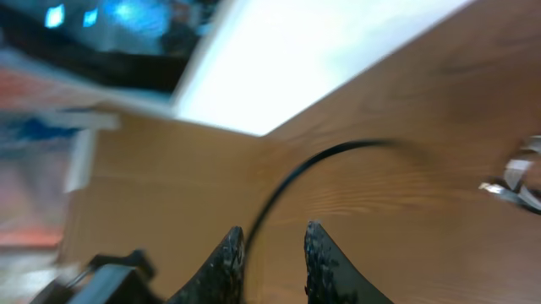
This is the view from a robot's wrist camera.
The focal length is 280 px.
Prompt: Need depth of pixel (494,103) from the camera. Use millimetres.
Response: 438 mm

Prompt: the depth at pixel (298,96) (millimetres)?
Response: 831 mm

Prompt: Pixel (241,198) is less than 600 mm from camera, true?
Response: No

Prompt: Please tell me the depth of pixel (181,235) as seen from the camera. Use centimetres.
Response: 86.9 cm

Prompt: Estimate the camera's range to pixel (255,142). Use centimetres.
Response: 111.1 cm

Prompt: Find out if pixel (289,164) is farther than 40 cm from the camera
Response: Yes

